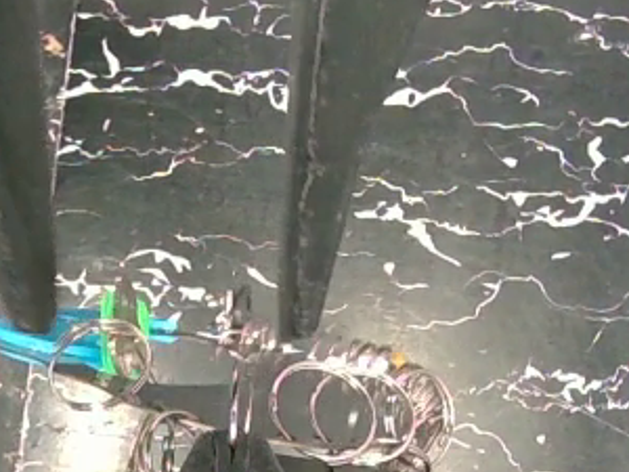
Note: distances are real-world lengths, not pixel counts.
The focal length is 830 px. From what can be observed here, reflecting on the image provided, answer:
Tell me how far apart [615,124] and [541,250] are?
0.083 m

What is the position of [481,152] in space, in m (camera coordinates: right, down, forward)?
(0.093, -0.046, 0.483)

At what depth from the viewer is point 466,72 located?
0.491 meters

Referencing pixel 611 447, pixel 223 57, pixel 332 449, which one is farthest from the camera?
pixel 223 57

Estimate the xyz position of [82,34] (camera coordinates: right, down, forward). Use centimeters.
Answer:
(-13.6, -11.7, 48.8)

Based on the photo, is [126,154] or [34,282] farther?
[126,154]

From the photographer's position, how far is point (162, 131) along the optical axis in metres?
0.479

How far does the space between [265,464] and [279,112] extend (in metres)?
0.377

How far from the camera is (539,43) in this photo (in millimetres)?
496

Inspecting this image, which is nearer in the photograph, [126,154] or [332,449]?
[332,449]

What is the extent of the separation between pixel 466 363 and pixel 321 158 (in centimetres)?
36.9

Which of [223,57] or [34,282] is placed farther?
[223,57]

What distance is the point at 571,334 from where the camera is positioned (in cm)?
46.7

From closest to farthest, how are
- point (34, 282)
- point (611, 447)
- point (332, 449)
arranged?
point (34, 282), point (332, 449), point (611, 447)

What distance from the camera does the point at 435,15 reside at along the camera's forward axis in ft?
1.628

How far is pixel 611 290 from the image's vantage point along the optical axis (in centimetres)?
47.2

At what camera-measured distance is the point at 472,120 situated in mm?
486

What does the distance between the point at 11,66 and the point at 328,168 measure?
0.160 feet

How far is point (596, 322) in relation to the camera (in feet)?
1.537

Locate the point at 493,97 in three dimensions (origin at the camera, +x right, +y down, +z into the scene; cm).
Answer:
(10.0, -7.6, 48.9)

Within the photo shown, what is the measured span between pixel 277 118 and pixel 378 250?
95 millimetres

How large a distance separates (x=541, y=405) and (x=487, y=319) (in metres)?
0.056

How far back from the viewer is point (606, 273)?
47.3 cm
